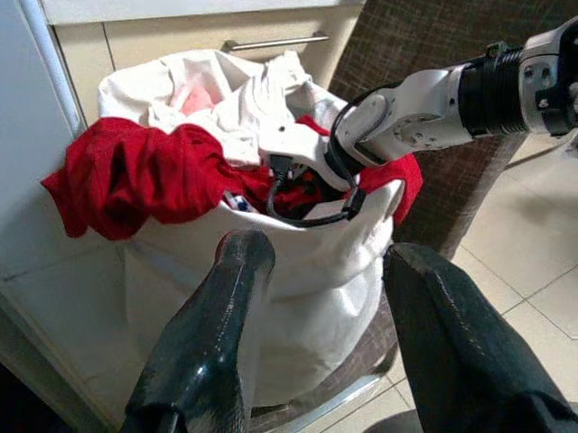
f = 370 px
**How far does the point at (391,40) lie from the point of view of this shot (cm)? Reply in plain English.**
The point at (391,40) lies at roughly 68.2 cm from the camera.

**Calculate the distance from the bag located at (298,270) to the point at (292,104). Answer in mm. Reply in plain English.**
The bag located at (298,270) and the point at (292,104) are 292 mm apart.

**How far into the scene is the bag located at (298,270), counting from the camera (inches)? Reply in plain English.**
From where the picture was taken, the bag located at (298,270) is about 13.8 in away.

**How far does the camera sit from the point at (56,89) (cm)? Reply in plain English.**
From where the picture was taken, the point at (56,89) is about 31.4 cm away.

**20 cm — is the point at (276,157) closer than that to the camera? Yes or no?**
No

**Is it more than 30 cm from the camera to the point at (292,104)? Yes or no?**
Yes

